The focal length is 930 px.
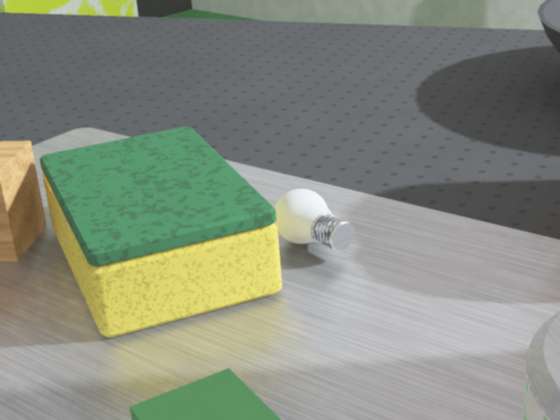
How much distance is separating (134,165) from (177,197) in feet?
0.130

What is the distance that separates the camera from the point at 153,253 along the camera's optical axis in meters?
0.308

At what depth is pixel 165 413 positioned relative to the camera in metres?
0.228

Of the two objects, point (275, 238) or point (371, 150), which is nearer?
point (275, 238)

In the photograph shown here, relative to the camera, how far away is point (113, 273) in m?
0.304

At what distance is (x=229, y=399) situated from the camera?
231 mm

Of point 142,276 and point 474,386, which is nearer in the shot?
point 474,386

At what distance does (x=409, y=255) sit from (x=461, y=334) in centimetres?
5.8

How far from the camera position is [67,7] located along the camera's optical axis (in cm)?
214.2

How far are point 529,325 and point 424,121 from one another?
210mm

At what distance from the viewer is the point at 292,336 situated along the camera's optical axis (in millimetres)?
307

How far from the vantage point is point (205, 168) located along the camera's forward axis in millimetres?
358

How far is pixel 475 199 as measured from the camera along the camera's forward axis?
40.0 cm

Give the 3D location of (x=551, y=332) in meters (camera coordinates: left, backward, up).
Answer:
(-0.069, -0.235, -0.031)

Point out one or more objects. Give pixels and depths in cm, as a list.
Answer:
- sponge [159, 229]: 31.0 cm

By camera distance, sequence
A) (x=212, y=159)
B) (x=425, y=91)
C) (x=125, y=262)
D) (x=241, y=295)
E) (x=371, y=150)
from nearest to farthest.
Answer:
(x=125, y=262) < (x=241, y=295) < (x=212, y=159) < (x=371, y=150) < (x=425, y=91)

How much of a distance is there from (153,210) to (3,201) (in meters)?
0.072

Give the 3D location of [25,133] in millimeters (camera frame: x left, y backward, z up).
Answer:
(143, -523, 43)
